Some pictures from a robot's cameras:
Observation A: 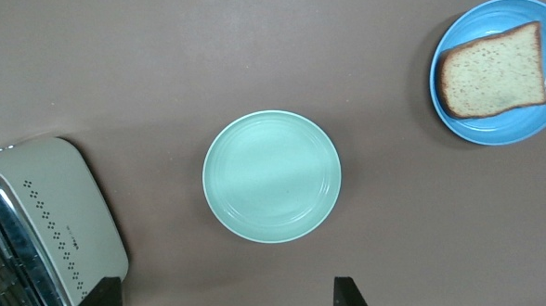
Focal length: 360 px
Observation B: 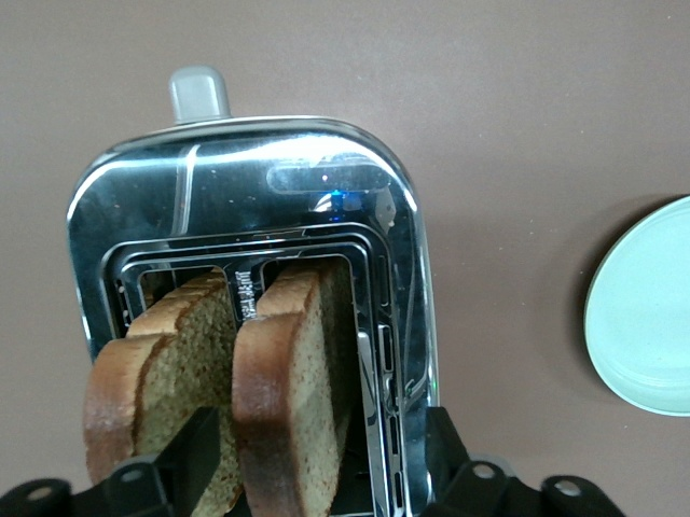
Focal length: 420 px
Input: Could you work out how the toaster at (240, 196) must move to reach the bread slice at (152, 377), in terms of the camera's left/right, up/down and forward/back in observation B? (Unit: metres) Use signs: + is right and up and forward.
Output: -0.029, -0.067, -0.011
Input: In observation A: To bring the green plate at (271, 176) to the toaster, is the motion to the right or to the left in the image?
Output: left
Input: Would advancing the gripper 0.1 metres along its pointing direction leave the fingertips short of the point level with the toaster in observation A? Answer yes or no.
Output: Yes
